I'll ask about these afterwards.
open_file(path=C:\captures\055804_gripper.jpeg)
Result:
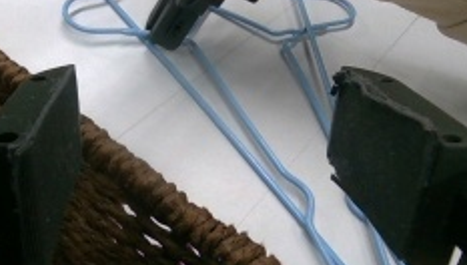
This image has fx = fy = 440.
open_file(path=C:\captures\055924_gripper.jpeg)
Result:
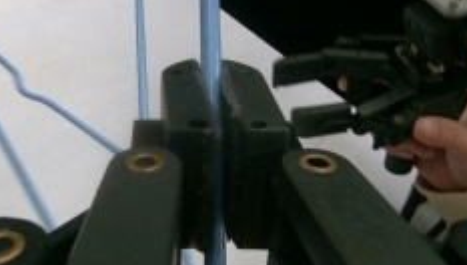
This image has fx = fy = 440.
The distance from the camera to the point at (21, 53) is 37.7 cm.
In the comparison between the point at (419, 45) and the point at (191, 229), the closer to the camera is the point at (191, 229).
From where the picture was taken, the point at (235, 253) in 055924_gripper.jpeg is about 34.2 cm away.
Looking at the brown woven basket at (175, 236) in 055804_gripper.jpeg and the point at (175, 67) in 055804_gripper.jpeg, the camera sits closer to the brown woven basket at (175, 236) in 055804_gripper.jpeg.
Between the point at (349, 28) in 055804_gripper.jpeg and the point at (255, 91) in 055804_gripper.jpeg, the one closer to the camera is the point at (255, 91) in 055804_gripper.jpeg.
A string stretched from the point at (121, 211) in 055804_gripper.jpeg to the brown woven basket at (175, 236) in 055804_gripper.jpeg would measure 2.3 cm.
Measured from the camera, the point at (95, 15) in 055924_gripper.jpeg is 46.3 cm away.
